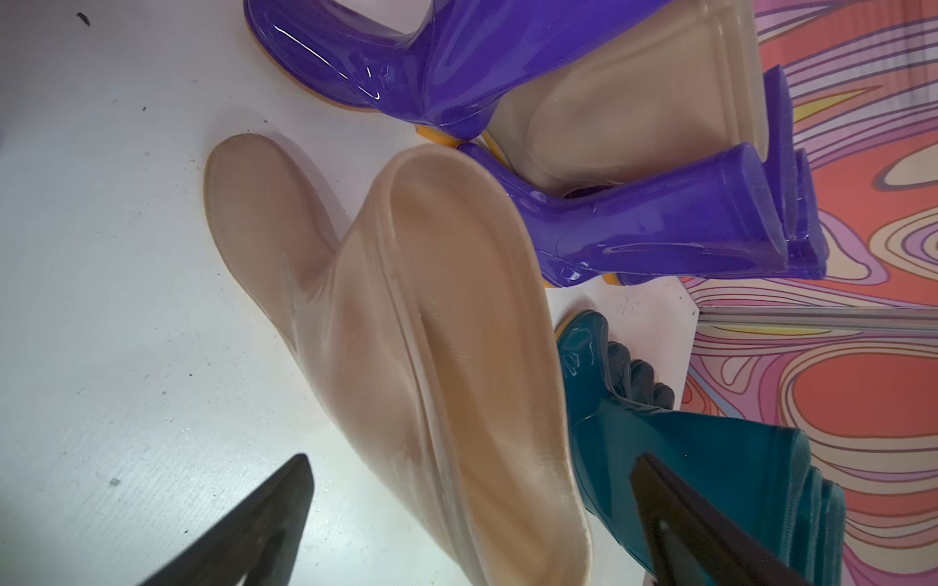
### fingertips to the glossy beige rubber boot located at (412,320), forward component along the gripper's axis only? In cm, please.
~1.9 centimetres

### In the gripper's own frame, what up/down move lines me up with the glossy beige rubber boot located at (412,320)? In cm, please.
3.7 centimetres up

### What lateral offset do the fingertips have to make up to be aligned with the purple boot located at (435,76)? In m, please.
0.029 metres left

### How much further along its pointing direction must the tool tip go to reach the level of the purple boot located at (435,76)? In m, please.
~0.255 metres

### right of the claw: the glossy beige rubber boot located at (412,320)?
No

